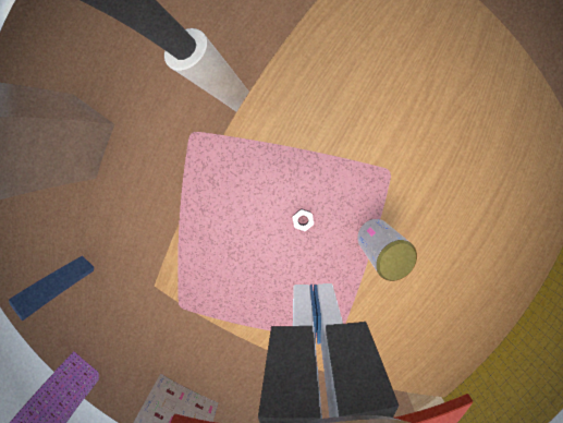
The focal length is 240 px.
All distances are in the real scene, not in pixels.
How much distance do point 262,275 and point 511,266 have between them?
0.665 meters

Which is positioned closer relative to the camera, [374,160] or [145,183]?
[374,160]

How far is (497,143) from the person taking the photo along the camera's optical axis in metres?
0.364

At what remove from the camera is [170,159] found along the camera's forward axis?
109.5cm

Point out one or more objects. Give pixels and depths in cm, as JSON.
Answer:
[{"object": "can", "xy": [387, 250], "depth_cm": 30.5}, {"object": "nut", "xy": [303, 225], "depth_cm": 42.1}]

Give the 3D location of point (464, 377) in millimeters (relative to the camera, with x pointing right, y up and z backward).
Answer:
(648, -615, -536)

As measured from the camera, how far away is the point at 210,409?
1445 millimetres

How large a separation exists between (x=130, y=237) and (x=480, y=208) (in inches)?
61.71

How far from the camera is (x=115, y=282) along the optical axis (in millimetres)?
1308

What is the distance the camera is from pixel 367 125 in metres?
0.383

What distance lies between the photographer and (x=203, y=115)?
1036 mm

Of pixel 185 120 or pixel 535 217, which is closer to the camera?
pixel 535 217

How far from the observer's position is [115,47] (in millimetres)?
953

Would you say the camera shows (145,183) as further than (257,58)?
Yes

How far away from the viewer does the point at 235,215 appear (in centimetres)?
43.3

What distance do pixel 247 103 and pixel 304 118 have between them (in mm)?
103

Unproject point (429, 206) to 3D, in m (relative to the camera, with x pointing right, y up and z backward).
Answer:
(0.291, 0.007, -0.409)

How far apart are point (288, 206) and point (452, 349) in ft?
2.129
